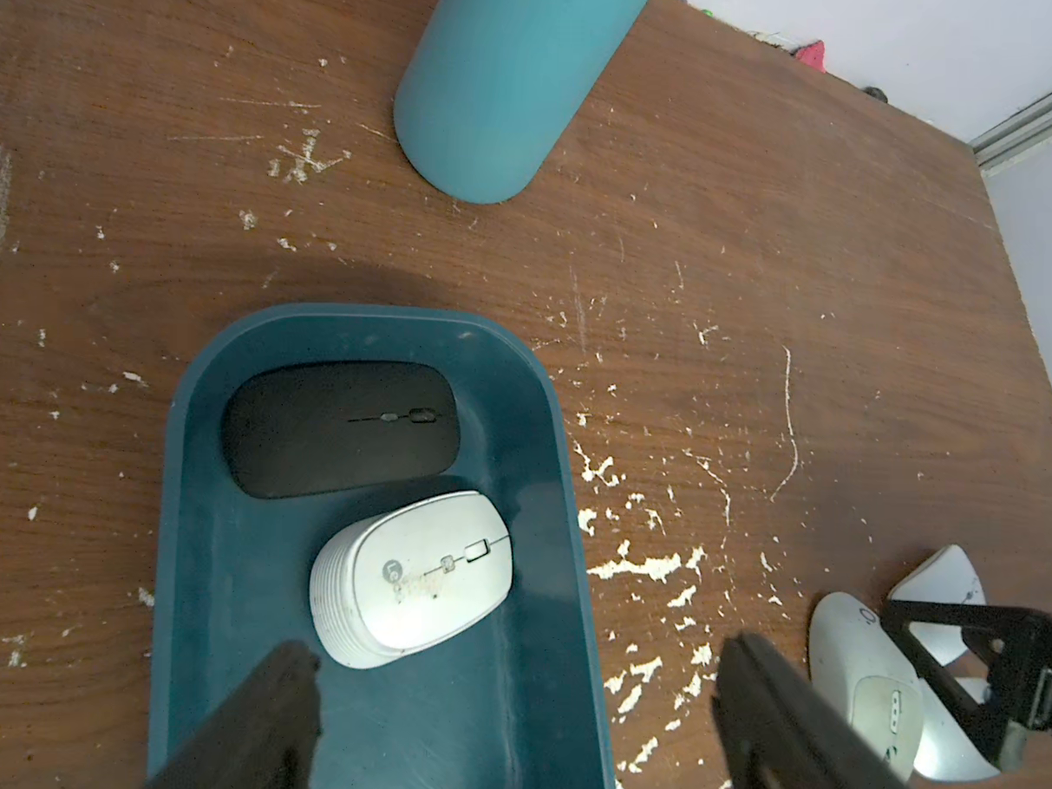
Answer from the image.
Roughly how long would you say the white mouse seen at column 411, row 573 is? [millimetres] 95 mm
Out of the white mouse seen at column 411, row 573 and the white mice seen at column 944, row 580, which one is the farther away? the white mice
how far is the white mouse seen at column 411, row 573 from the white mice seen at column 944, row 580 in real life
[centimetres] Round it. 41 cm
